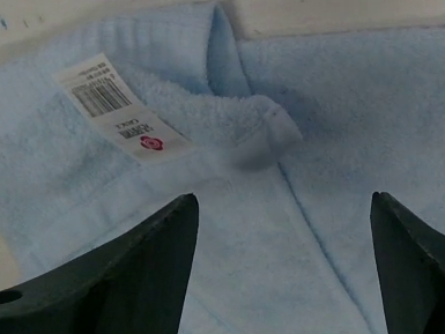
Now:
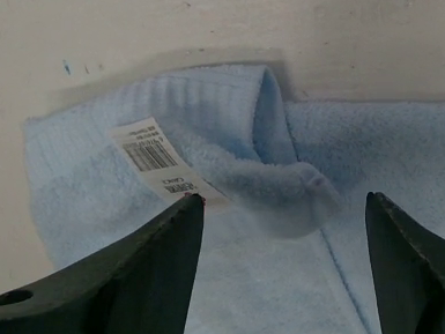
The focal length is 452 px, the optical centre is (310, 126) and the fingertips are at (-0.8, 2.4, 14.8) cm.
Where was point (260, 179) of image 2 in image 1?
[217, 112]
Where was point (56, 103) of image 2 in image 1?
out of view
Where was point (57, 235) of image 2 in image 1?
[5, 201]
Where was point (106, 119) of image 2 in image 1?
[52, 66]
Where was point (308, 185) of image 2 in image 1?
[264, 116]
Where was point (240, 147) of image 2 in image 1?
[195, 84]
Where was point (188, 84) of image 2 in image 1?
[138, 25]
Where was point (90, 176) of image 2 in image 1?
[38, 130]
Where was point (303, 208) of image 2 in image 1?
[260, 140]
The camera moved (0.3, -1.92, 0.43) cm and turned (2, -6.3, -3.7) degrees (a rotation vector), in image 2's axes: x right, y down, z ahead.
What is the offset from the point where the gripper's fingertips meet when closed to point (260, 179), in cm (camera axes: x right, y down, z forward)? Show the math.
Match in image 1: (217, 112)
Lens distortion: small
Without the rotation = (217, 112) rotated by (-2, 6.3, 3.7) degrees = (268, 124)
Shift in y = 124 - 179 = -55 px
Pixels from centre = 124 - 126 = -2 px
Depth = (focal length * move down - pixels from centre * move ahead) / shift = (452 * (-1.92) - (-2) * 0.43) / (-55) = (-867.84 - (-0.86)) / (-55) = -866.98 / (-55) = 15.8 cm
Right of the camera = (x - centre x) * depth / focal length = (260 - 310) * 15.8 / 452 = -1.7 cm
Down from the camera = (y - centre y) * depth / focal length = (179 - 126) * 15.8 / 452 = 1.9 cm
From the fingertips = (right, down, depth) - fingertips = (-1.7, 1.9, 15.8) - (-0.8, 2.4, 14.8) = (-0.9, -0.5, 1.0) cm
If I closed now, would that point be between the fingertips? maybe
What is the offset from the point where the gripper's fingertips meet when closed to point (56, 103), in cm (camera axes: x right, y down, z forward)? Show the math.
Match in image 1: out of view, so can't triangulate
Depth by eye: about 20.8 cm
Right of the camera = (x - centre x) * depth / focal length = (56 - 310) * 20.8 / 452 = -11.7 cm
Down from the camera = (y - centre y) * depth / focal length = (103 - 126) * 20.8 / 452 = -1.1 cm
From the fingertips = (right, down, depth) - fingertips = (-11.7, -1.1, 20.8) - (-0.8, 2.4, 14.8) = (-10.9, -3.5, 6.0) cm
If I closed now, would that point be between the fingertips? no
